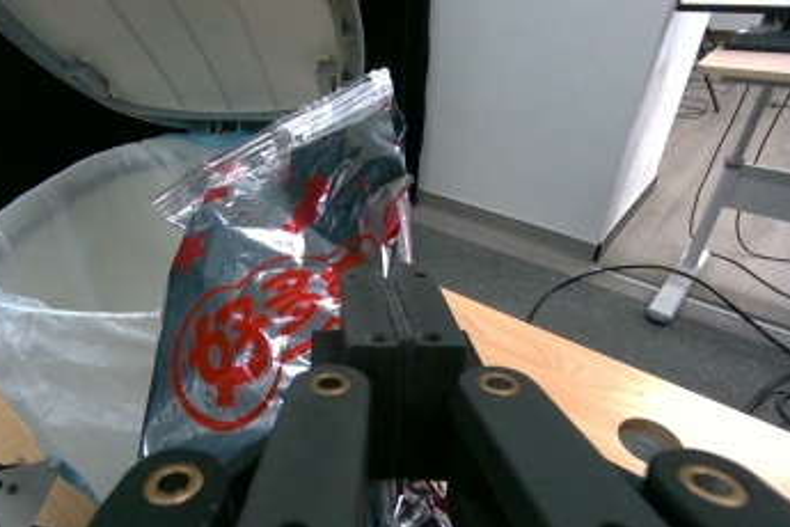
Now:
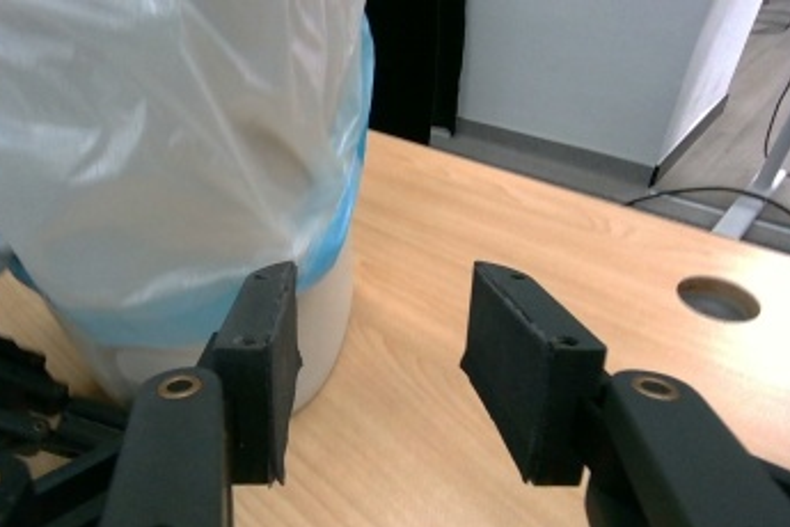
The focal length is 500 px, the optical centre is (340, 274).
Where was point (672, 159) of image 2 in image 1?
[612, 236]
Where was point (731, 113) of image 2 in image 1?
[661, 191]
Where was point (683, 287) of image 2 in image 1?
[623, 427]
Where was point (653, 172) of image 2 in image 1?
[596, 250]
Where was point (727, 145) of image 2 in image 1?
[658, 223]
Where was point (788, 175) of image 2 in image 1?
[711, 254]
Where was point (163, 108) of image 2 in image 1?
hidden
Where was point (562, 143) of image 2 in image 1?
[514, 218]
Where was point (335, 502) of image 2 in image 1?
out of view
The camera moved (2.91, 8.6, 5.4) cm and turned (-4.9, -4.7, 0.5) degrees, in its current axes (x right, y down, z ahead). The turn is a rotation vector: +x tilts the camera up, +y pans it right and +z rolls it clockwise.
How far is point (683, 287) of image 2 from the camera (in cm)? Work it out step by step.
Match in image 1: (623, 427)
Lens distortion: small
Without the rotation = (623, 427) rotated by (4.9, 4.7, -0.5) degrees = (674, 385)
Disparity in y = 385 - 287 = 98 px
Pixels from centre = 385 - 274 = 111 px
Depth = (focal length * move down - pixels from centre * move ahead) / disparity = (500 * 8.6 - 111 * 5.4) / 98 = (4300 - 599.4) / 98 = 3700.6 / 98 = 37.8 cm
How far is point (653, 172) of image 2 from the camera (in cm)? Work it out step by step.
Match in image 1: (596, 250)
Lens distortion: small
Without the rotation = (596, 250) rotated by (4.9, 4.7, -0.5) degrees = (652, 202)
Disparity in y = 202 - 172 = 30 px
Pixels from centre = 202 - 274 = -72 px
Depth = (focal length * move down - pixels from centre * move ahead) / disparity = (500 * 8.6 - (-72) * 5.4) / 30 = (4300 - (-388.8)) / 30 = 4688.8 / 30 = 156.3 cm
